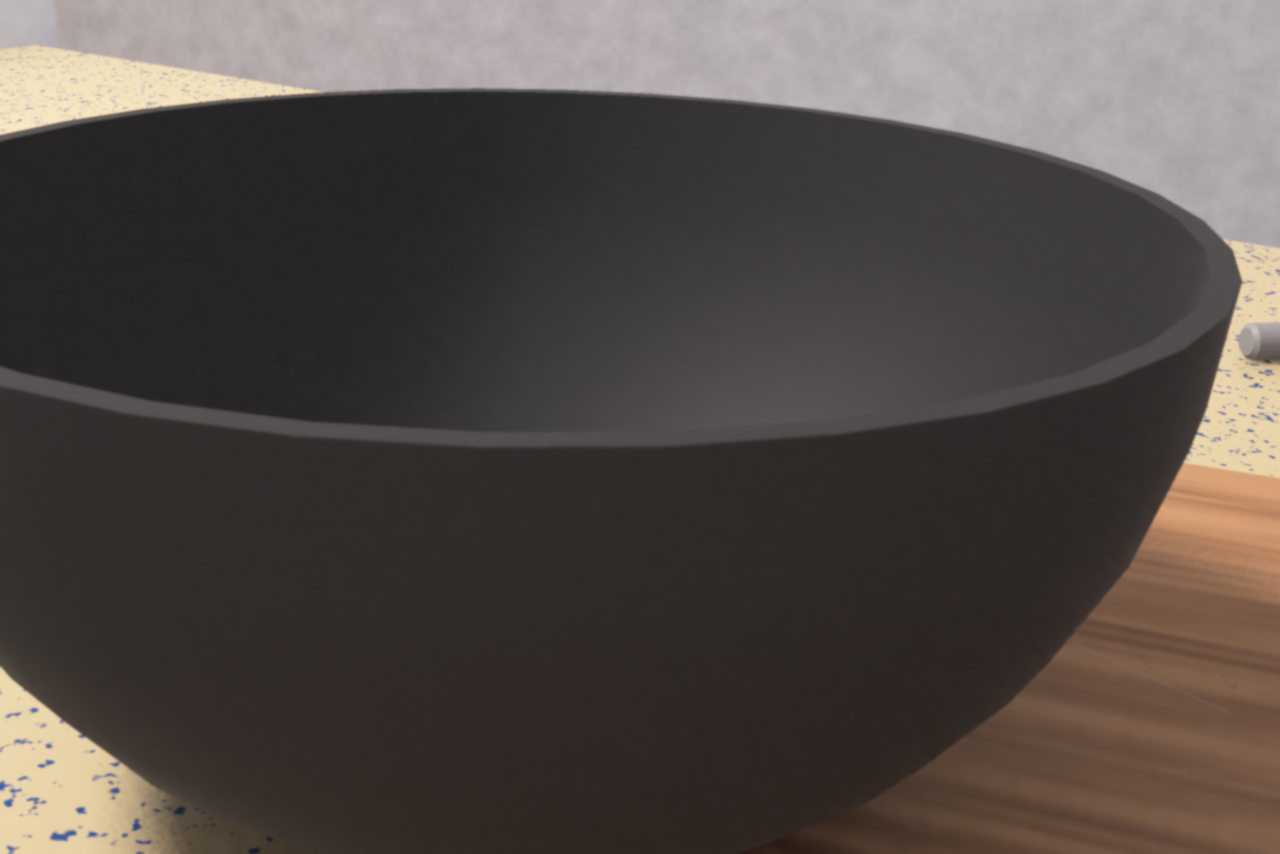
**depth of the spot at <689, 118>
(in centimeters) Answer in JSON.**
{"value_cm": 26}

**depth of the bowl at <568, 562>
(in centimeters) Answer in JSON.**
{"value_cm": 12}

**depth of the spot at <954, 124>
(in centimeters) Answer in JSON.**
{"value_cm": 361}

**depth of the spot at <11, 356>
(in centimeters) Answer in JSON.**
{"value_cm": 21}

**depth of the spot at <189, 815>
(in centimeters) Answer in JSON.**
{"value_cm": 19}

